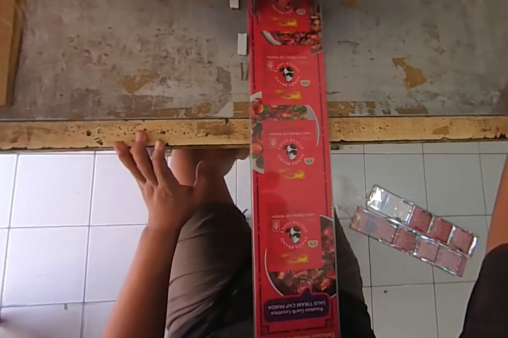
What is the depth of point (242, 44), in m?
0.371
